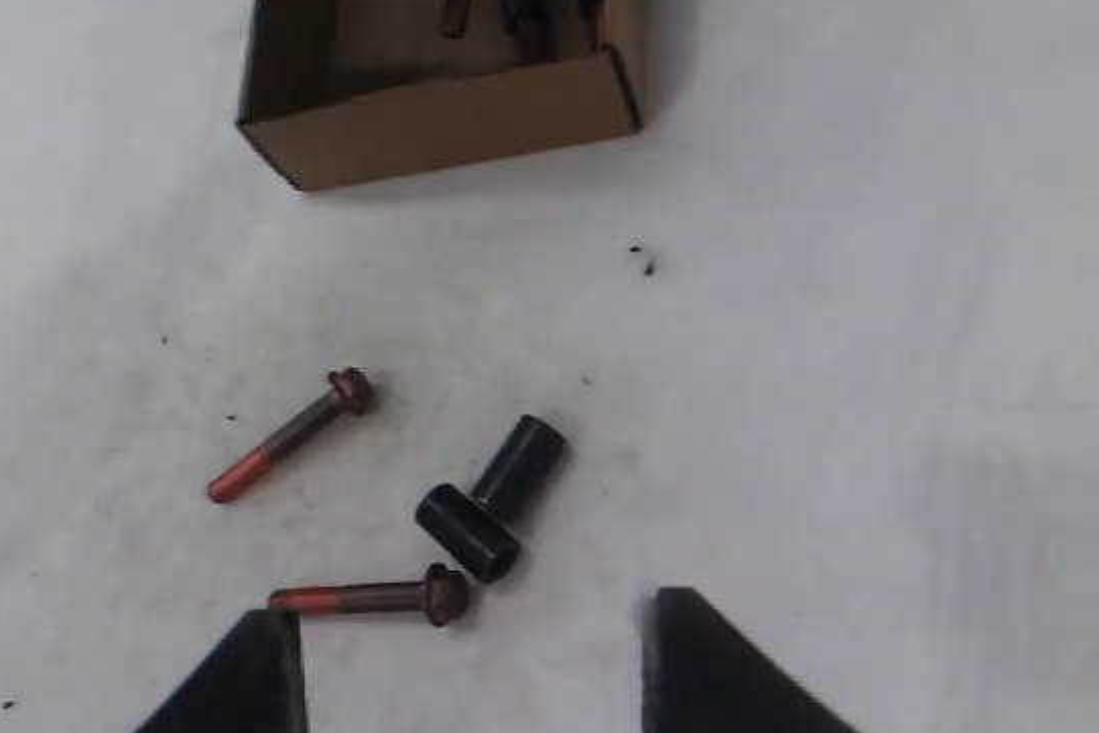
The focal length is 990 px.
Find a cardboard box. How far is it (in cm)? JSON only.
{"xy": [315, 120], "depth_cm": 37.8}
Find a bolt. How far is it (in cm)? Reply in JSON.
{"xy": [352, 394], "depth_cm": 35.9}
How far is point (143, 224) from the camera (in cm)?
44.0
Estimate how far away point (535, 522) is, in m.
0.331
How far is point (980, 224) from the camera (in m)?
0.316
